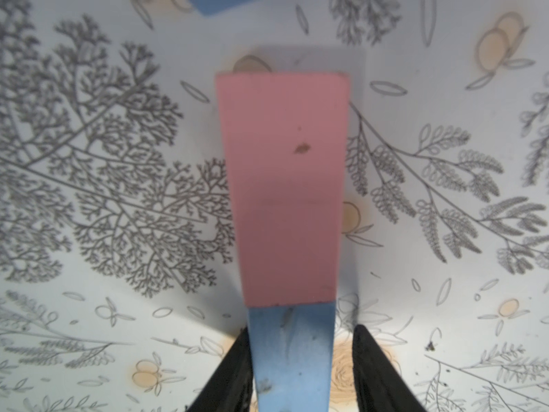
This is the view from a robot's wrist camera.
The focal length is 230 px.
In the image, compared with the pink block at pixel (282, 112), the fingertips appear lower.
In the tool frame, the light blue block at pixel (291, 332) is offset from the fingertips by 0.1 inches left, 0.8 inches up and 0.5 inches back.
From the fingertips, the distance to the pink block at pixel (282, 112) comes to 3.2 inches.
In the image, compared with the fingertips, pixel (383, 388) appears lower.
